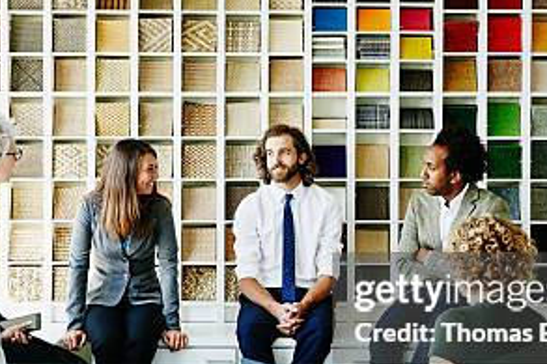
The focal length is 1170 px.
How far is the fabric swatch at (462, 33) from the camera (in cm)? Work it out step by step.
Opposite edges: (443, 35), (477, 35)
Actual span ≈ 18.3 cm
Span in pixels = 477 - 443 = 34 px
Depth = focal length · actual span / span in pixels = 1170 · 18.3 / 34 = 629.7 cm
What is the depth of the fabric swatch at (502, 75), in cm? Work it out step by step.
Opposite edges: (487, 75), (521, 75)
Actual span ≈ 18.5 cm
Span in pixels = 521 - 487 = 34 px
Depth = focal length · actual span / span in pixels = 1170 · 18.5 / 34 = 636.6 cm
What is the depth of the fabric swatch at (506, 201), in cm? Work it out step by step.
Opposite edges: (512, 183), (512, 220)
Actual span ≈ 19.6 cm
Span in pixels = 220 - 183 = 37 px
Depth = focal length · actual span / span in pixels = 1170 · 19.6 / 37 = 619.8 cm
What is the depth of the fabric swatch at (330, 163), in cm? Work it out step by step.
Opposite edges: (330, 145), (330, 178)
Actual span ≈ 18.2 cm
Span in pixels = 178 - 145 = 33 px
Depth = focal length · actual span / span in pixels = 1170 · 18.2 / 33 = 645.3 cm
